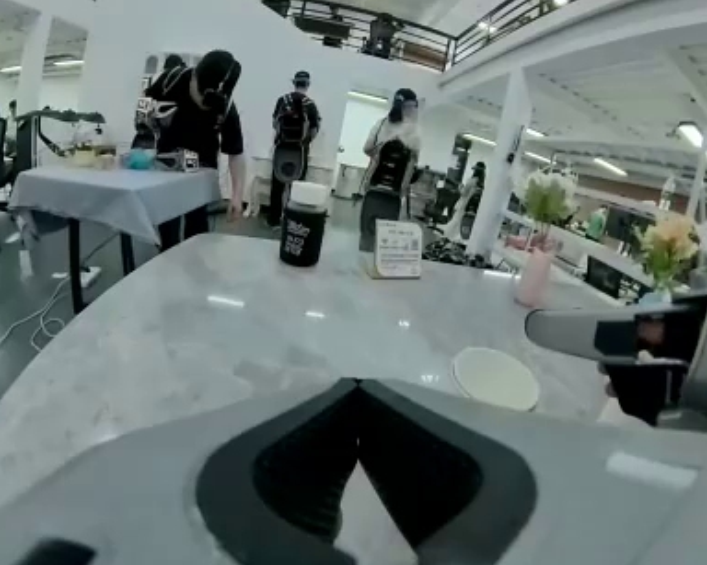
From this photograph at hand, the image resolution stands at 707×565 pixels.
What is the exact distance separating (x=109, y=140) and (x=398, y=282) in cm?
390.9

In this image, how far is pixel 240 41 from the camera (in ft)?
7.746

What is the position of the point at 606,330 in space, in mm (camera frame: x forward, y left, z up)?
(127, -144, -32)

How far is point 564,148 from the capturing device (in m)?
2.244

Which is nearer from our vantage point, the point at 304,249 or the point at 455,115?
the point at 304,249

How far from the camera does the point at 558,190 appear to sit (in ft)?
1.562

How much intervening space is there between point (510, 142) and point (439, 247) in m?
1.433

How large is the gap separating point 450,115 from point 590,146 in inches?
136.38

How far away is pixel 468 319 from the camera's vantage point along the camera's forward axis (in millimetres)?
481

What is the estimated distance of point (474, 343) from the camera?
415 millimetres

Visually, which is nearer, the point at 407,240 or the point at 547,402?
the point at 547,402

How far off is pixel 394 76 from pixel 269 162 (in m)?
2.983

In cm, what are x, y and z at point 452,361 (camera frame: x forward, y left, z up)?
(36.6, -13.3, -11.0)

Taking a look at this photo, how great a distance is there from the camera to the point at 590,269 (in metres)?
2.257

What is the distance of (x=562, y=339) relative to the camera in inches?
6.02

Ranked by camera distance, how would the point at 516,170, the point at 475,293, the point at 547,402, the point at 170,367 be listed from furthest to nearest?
the point at 516,170, the point at 475,293, the point at 547,402, the point at 170,367

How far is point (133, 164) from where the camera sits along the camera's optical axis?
1.020 m

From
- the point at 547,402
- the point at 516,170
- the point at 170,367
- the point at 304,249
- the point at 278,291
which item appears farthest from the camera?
the point at 516,170

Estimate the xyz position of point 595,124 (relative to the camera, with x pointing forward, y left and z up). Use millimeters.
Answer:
(2945, -3694, 2270)

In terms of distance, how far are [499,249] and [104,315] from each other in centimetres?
355.7

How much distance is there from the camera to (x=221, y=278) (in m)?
0.441

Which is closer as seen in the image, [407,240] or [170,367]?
[170,367]

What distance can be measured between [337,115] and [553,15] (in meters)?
2.636
